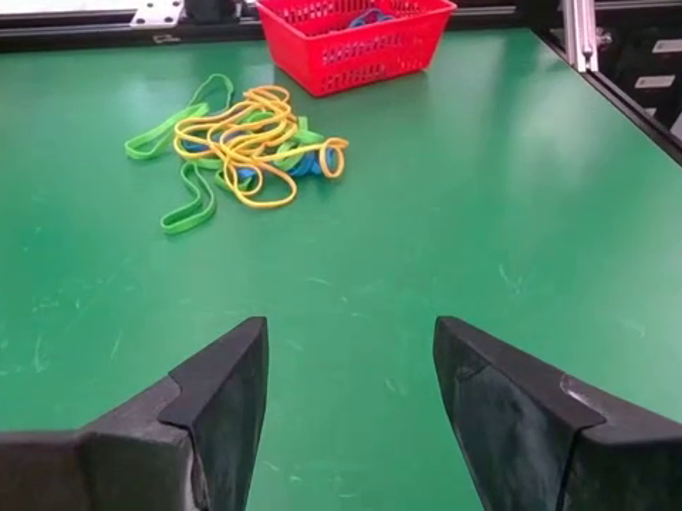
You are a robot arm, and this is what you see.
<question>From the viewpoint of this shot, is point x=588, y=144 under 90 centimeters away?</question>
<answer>yes</answer>
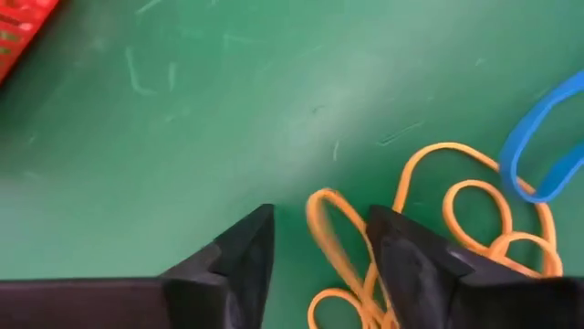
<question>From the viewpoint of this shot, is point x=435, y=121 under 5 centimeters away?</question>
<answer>no</answer>
